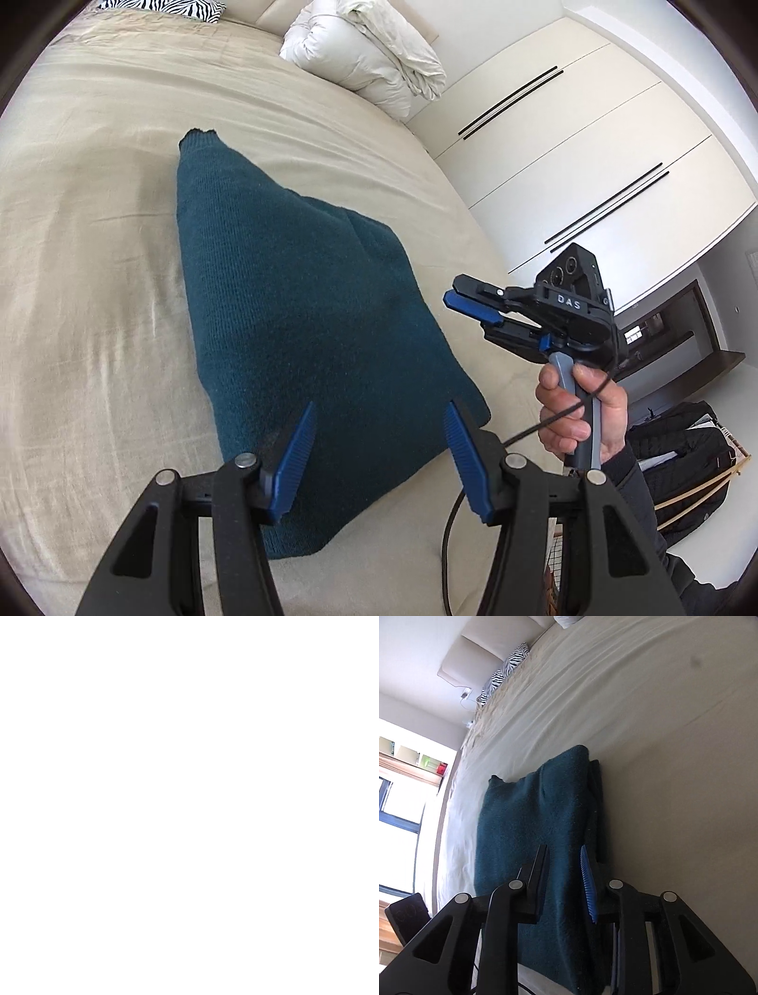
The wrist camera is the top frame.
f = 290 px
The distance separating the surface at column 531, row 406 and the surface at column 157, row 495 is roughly 57.7 cm.
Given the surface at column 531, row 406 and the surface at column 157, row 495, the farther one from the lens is the surface at column 531, row 406.
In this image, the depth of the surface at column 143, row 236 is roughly 14.6 cm.
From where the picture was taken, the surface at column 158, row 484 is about 5.7 cm away.
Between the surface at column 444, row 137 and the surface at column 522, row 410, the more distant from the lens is the surface at column 444, row 137.
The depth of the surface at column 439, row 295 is 41.8 cm.
